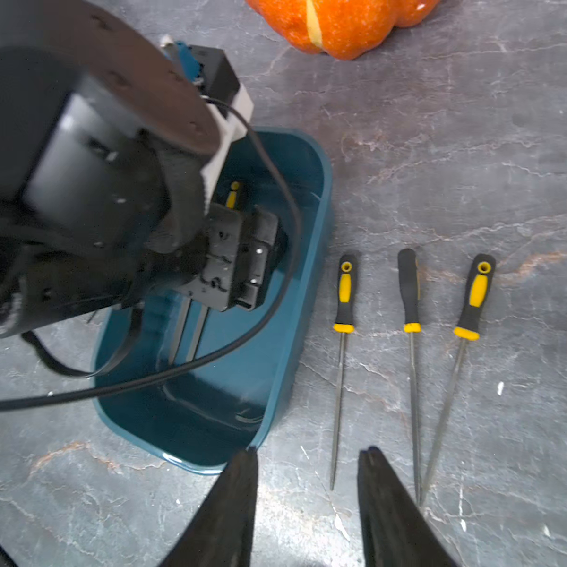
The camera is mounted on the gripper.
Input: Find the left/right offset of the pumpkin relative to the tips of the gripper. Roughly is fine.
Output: 3 centimetres to the right
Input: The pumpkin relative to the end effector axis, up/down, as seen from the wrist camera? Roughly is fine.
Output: 15 centimetres up
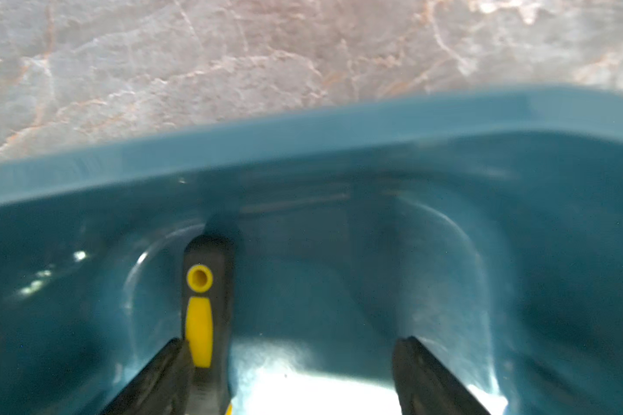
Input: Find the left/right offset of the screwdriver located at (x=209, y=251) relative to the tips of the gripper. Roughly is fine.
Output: 3 centimetres to the left
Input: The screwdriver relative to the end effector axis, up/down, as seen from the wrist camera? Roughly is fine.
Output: 3 centimetres up
